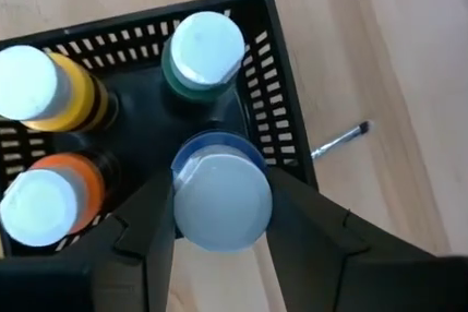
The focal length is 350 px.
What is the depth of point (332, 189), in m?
0.227
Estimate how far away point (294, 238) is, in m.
0.079
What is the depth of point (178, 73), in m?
0.132
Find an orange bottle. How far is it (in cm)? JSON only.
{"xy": [48, 205], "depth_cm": 12.2}
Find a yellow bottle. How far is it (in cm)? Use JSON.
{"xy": [37, 90], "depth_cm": 12.3}
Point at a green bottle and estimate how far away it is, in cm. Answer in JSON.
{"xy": [204, 58], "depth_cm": 12.6}
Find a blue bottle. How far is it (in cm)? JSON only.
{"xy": [219, 192], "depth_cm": 9.2}
